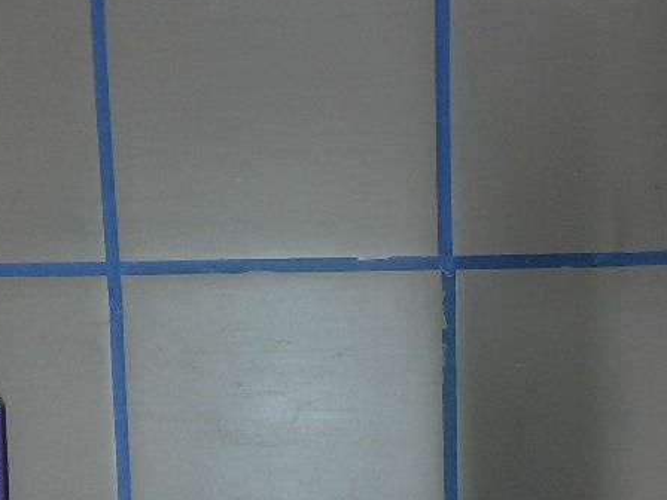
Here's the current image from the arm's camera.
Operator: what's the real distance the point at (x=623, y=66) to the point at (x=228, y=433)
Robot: Roughly 15.1 inches
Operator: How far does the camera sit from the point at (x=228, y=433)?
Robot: Roughly 20.5 inches
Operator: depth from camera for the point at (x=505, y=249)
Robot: Roughly 18.9 inches
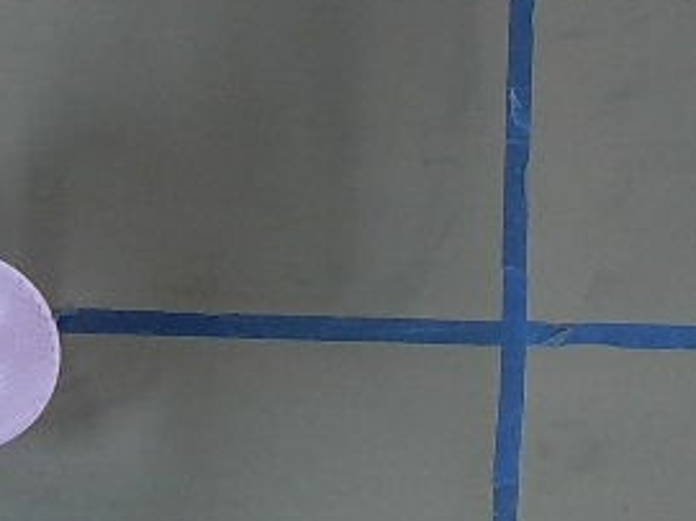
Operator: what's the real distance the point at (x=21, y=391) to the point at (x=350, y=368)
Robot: Roughly 4.9 inches
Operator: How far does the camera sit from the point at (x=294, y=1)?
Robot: Roughly 18.6 inches
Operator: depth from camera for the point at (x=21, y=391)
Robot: Roughly 17.8 inches
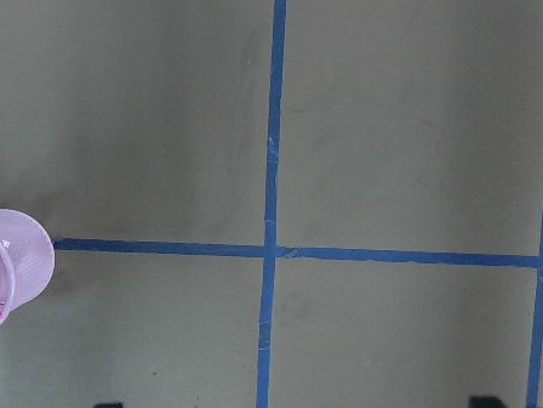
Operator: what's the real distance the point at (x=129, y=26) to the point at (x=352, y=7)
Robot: Roughly 7.2 inches
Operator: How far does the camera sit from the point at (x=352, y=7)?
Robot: Roughly 18.5 inches
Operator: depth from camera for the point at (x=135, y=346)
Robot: Roughly 19.0 inches
